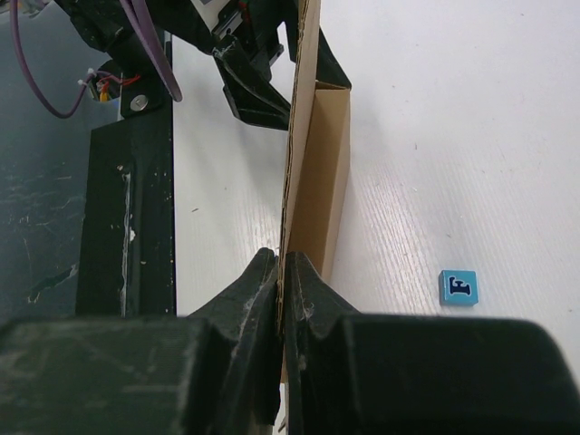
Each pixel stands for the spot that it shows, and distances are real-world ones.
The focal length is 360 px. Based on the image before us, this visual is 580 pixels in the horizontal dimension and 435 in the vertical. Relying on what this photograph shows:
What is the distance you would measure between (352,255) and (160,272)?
0.225 m

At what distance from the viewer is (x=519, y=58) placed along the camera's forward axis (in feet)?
1.330

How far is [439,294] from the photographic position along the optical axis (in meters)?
0.337

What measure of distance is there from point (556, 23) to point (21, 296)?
74.0 centimetres

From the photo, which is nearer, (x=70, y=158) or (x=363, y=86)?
(x=363, y=86)

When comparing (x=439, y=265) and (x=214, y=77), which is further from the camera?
(x=214, y=77)

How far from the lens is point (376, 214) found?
381 mm

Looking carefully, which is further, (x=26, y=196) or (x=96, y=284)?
(x=26, y=196)

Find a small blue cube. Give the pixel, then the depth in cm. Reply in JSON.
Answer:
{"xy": [457, 288], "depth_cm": 31.9}

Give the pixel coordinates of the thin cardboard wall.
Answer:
(315, 153)

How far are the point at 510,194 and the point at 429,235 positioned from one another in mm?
91

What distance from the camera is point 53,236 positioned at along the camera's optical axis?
0.482 meters

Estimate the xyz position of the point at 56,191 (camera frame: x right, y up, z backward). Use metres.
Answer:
(-0.336, 0.034, -0.513)

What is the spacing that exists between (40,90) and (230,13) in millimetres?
505

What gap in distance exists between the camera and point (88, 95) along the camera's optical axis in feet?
1.882

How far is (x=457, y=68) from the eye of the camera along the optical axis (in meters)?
0.422

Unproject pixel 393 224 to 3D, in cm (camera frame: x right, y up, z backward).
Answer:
(11.1, -1.0, -37.3)

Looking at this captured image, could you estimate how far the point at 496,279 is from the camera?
0.330 m

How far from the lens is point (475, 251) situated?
343mm
